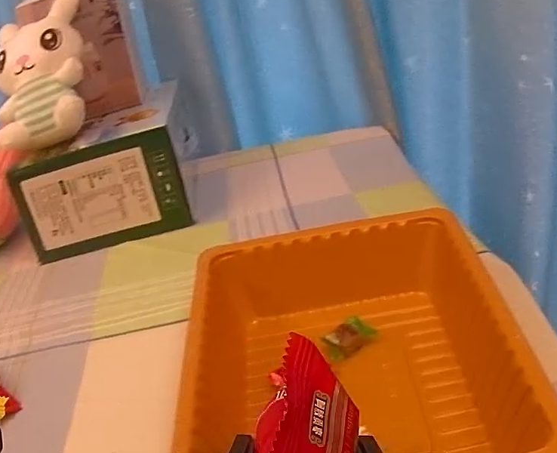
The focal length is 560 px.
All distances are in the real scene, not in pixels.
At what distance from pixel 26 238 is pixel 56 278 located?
0.166 m

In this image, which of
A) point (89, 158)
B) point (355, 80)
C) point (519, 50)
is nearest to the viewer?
point (89, 158)

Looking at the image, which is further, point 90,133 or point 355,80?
point 355,80

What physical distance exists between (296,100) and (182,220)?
1.278 ft

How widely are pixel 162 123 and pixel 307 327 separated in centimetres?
30.0

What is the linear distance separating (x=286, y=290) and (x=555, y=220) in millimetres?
669

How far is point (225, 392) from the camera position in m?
0.380

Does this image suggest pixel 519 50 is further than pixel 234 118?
No

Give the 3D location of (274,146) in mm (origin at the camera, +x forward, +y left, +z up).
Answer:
(865, 7, 123)

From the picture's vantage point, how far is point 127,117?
0.691 meters

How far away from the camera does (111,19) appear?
2.262 feet

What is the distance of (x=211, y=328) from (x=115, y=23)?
1.562ft

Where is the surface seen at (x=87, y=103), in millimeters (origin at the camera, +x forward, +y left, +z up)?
(725, 256, 172)

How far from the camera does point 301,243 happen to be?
47.6cm

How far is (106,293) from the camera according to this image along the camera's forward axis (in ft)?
1.902

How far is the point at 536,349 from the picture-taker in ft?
1.291

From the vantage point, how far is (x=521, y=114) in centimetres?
83.6

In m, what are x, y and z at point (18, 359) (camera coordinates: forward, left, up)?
(0.510, 0.260, -0.124)

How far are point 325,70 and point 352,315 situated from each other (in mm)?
558

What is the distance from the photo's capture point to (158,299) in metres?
0.553

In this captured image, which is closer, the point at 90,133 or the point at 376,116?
the point at 90,133

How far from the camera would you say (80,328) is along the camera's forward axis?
0.534 m

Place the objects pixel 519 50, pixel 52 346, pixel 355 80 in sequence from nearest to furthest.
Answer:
pixel 52 346, pixel 519 50, pixel 355 80
